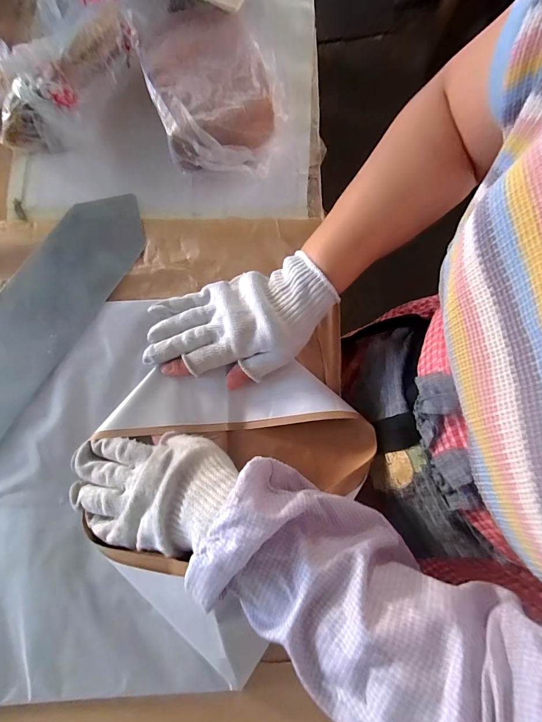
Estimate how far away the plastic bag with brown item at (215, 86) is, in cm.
37.8
